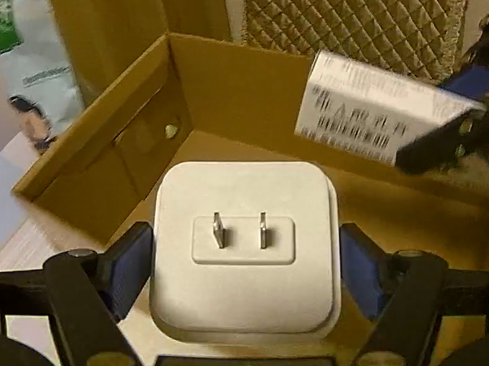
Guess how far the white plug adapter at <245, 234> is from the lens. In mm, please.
135 millimetres

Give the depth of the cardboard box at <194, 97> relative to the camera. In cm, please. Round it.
47 centimetres

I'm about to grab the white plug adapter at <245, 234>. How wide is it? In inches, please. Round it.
2 inches

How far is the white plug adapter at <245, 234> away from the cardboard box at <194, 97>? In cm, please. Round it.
35 centimetres

